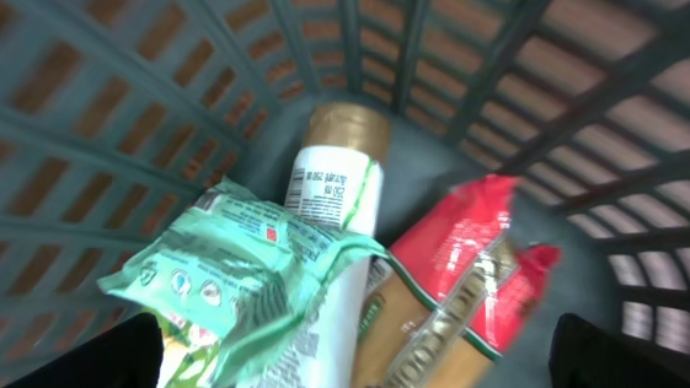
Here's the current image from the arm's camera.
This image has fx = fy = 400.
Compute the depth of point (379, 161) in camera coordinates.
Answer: 21 centimeters
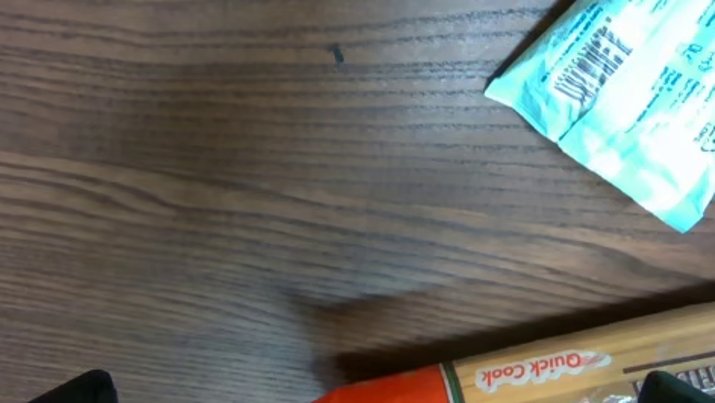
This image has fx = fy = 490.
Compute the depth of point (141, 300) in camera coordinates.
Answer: 21 centimeters
